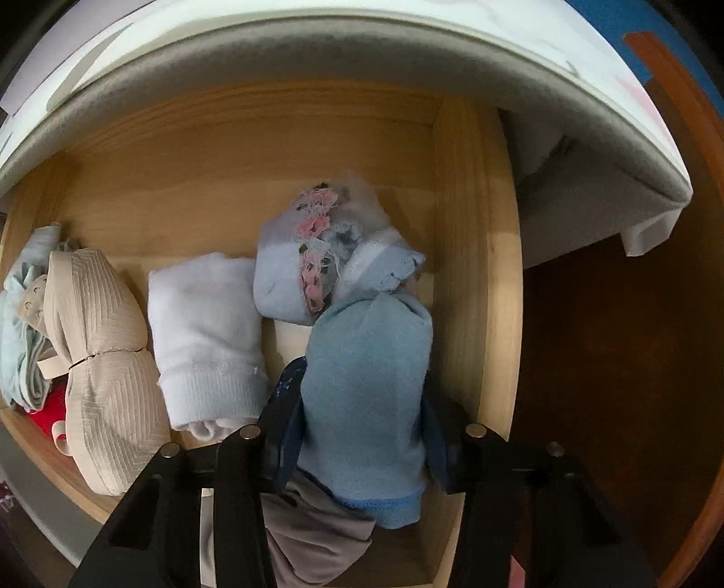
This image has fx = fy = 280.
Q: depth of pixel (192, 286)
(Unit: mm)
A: It's 131 millimeters away.
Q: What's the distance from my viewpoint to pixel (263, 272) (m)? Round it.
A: 0.12 meters from the camera.
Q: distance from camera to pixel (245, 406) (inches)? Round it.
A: Depth: 5 inches.
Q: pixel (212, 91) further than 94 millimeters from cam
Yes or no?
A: Yes.
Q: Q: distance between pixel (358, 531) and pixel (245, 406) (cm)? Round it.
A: Just about 8 centimeters.
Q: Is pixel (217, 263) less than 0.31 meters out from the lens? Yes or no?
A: Yes.
